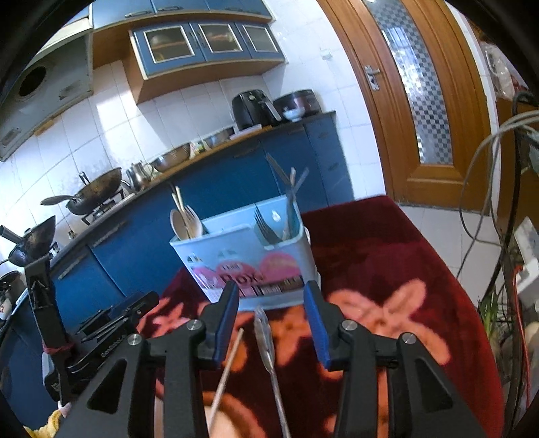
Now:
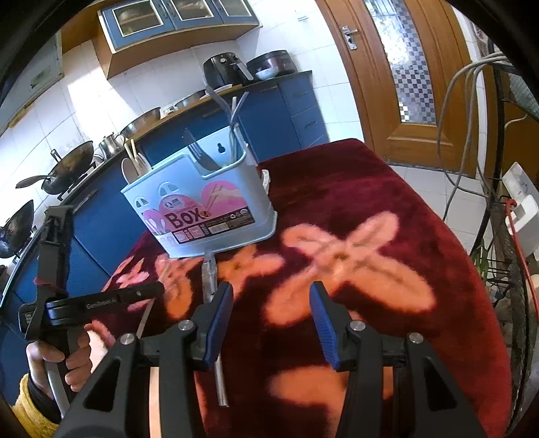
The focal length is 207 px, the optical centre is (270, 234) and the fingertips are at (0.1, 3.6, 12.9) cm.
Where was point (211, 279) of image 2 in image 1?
[265, 337]
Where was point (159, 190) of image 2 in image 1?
[217, 253]
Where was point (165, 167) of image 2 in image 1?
[227, 235]
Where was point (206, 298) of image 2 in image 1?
[262, 354]
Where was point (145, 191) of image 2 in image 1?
[200, 250]
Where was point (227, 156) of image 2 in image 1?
[282, 225]
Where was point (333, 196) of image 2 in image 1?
[371, 262]
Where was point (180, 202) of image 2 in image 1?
[238, 267]
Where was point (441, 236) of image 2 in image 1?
[459, 302]
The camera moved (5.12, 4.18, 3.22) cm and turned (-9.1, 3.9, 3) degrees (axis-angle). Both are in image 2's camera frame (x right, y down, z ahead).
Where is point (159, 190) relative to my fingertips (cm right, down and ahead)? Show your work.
In image 1: (217, 253)
Lens distortion: too large to triangulate
Depth by eye ≈ 22.7 cm
Right of the camera ≈ -13.7 cm
Down from the camera ≈ -5.5 cm
Offset = (right, down, depth) - fingertips = (-13.7, -5.5, 22.7) - (0.1, 3.6, 12.9) = (-13.8, -9.1, 9.8) cm
Between the fingers? no
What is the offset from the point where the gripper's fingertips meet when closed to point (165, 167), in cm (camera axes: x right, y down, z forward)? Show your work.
In image 1: (227, 235)
Lens distortion: too large to triangulate
Depth by eye ≈ 20.8 cm
Right of the camera ≈ -12.0 cm
Down from the camera ≈ -7.6 cm
Offset = (right, down, depth) - fingertips = (-12.0, -7.6, 20.8) - (0.1, 3.6, 12.9) = (-12.1, -11.2, 7.9) cm
Between the fingers? no
